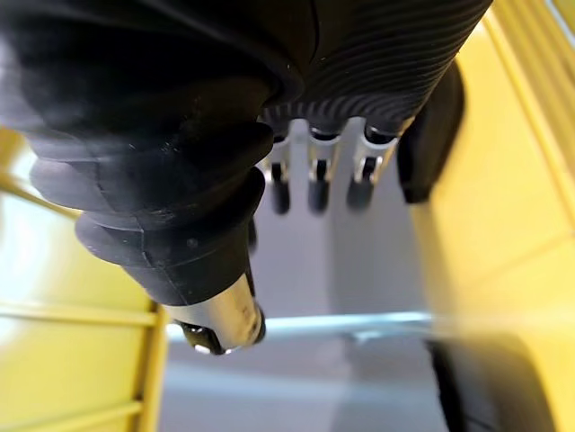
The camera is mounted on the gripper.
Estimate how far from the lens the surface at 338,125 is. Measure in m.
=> Roughly 0.120 m.
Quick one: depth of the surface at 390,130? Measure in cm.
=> About 12.7 cm.
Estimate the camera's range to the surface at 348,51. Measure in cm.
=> 7.0 cm.
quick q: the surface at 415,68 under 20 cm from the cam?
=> yes
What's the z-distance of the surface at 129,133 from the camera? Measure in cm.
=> That's 4.9 cm.
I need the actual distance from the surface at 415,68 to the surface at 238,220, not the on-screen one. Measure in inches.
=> approx 2.7 in
